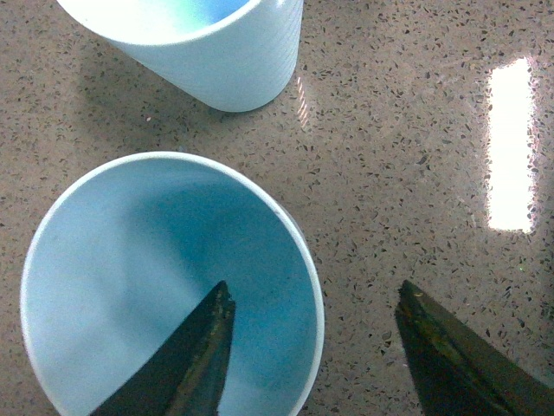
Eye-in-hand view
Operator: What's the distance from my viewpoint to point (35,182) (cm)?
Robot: Approximately 18.4 cm
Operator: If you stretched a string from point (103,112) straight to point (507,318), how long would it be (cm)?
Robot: Approximately 21.9 cm
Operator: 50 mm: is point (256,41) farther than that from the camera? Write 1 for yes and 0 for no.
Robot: 1
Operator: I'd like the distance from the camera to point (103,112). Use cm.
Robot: Approximately 18.0 cm
